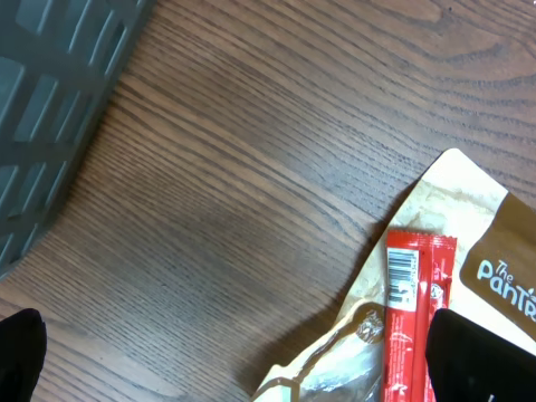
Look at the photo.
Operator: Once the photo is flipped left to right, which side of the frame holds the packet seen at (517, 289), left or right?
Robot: Left
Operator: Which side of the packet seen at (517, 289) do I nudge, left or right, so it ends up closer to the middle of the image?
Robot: Right
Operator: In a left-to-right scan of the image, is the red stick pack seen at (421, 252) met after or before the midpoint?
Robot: After
